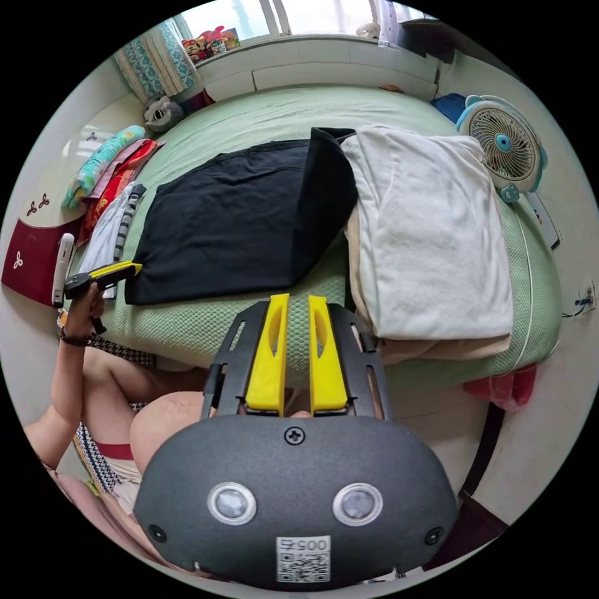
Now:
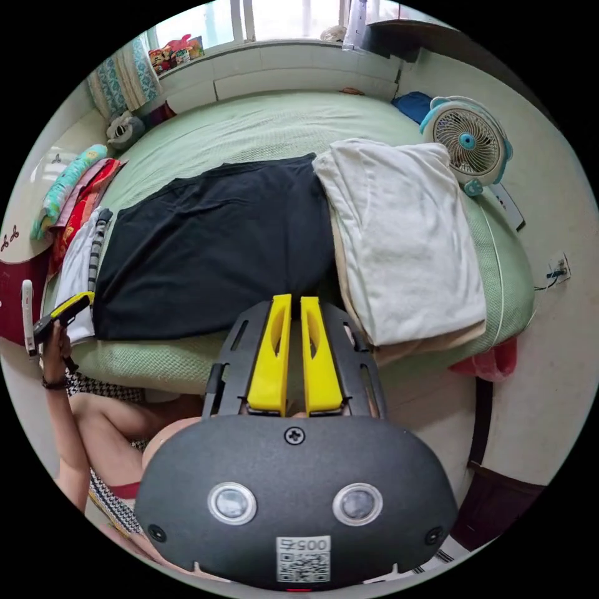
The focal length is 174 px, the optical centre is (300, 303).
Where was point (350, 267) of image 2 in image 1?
[363, 248]
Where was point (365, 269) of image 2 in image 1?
[378, 250]
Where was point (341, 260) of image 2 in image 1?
[355, 241]
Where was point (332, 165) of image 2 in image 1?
[357, 147]
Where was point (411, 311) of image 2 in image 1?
[426, 304]
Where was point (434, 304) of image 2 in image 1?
[455, 301]
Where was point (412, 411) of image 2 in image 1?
[417, 426]
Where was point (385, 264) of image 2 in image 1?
[401, 248]
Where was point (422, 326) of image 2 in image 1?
[437, 324]
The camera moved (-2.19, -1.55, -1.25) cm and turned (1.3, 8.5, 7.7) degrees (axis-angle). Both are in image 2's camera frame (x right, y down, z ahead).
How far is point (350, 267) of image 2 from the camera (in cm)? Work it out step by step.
Match in image 1: (363, 248)
Lens distortion: small
With the camera's turn undone = (363, 248) rotated by (-1.3, -8.5, -7.7) degrees = (328, 248)
Disparity in x = 328 - 350 = -22 px
Pixels from centre = 328 - 300 = 28 px
Depth = (focal length · move right - pixels from centre · move ahead) / disparity = (174 · (-2.19) - 28 · (-1.25)) / (-22) = (-381.06 - (-35)) / (-22) = -346.06 / (-22) = 15.7 cm
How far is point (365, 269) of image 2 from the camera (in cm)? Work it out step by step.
Match in image 1: (378, 250)
Lens distortion: too large to triangulate
Depth by eye ≈ 15.1 cm
